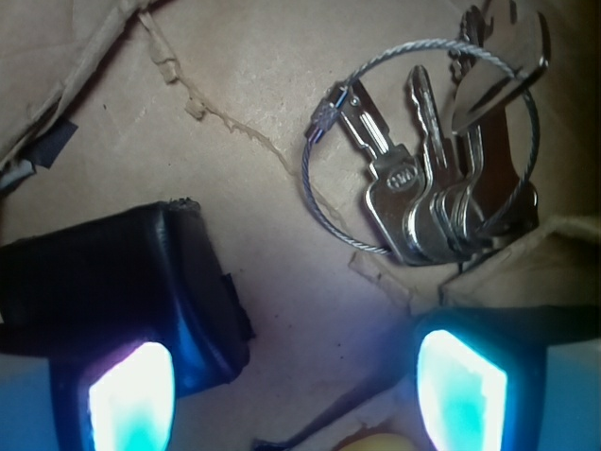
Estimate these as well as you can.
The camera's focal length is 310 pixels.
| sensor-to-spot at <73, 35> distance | 0.073 meters |
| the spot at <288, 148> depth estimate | 0.080 meters |
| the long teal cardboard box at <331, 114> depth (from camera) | not found |
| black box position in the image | <111, 281> |
